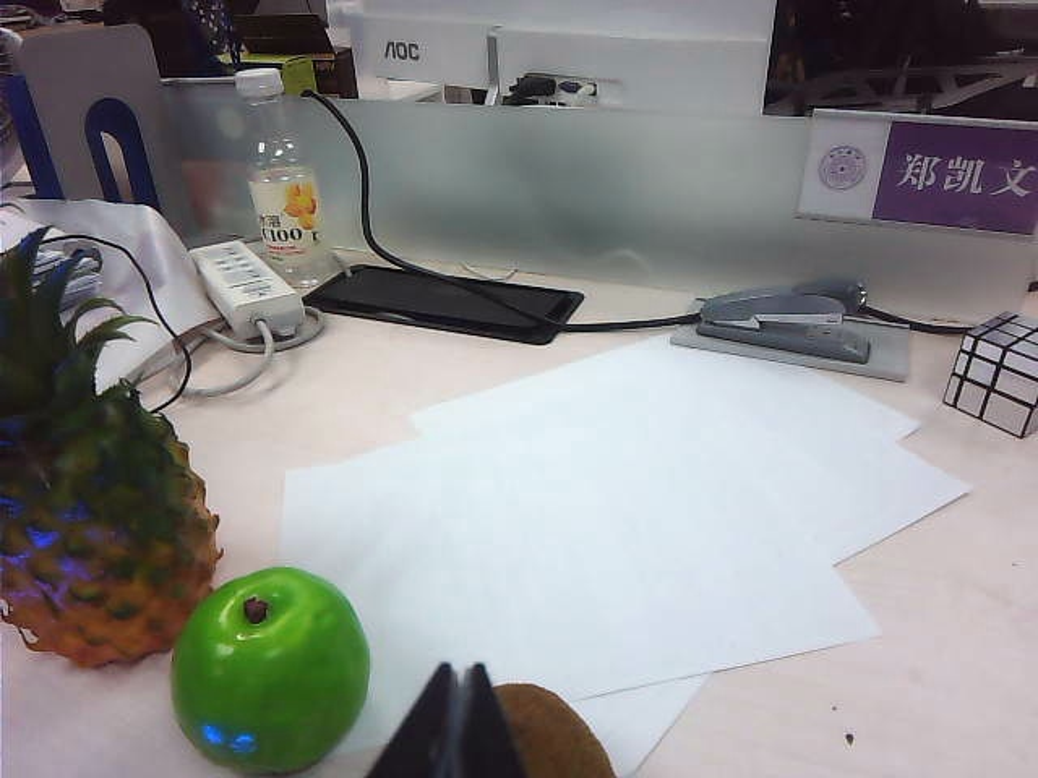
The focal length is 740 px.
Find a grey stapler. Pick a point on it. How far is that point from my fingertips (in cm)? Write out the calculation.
Where the fingertips would meet: pixel (459, 673), depth ≈ 9.6 cm
Grey stapler: pixel (798, 316), depth ≈ 58.6 cm
Forward = object depth - fingertip depth = 58.6 - 9.6 = 49.0 cm
Right of the fingertips ≈ 22.3 cm
Down from the fingertips ≈ -9.3 cm
Distance = sqrt(forward^2 + right^2 + down^2) = sqrt(49.0^2 + 22.3^2 + (-9.3)^2) = 54.6 cm
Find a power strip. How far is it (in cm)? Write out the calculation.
Location: (247, 290)
Edge pixels: (217, 308), (273, 272)
Apparent size = sqrt((273 - 217)^2 + (308 - 272)^2) = 67 px
Physical size ≈ 6.1 cm
Depth = focal length * physical size / apparent size = 740 * 6.1 / 67 = 67.4 cm
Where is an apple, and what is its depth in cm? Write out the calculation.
Location: (271, 663)
Edge pixels: (172, 670), (368, 670)
Apparent size = 368 - 172 = 196 px
Physical size ≈ 7.6 cm
Depth = focal length * physical size / apparent size = 740 * 7.6 / 196 = 28.7 cm
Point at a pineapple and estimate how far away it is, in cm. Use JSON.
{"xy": [109, 555], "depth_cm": 31.9}
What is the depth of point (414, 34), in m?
0.906
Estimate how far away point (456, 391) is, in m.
0.568
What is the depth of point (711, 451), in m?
0.490
